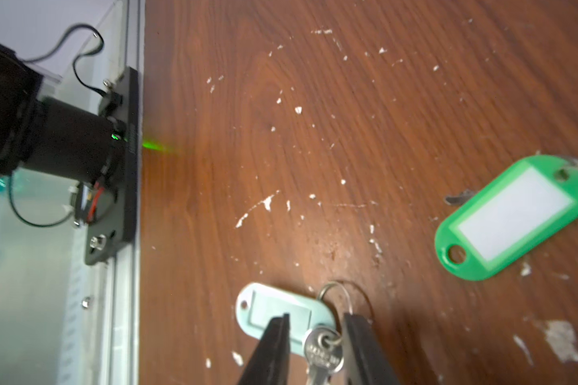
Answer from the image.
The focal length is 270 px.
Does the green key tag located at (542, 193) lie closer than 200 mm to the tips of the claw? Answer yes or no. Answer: yes
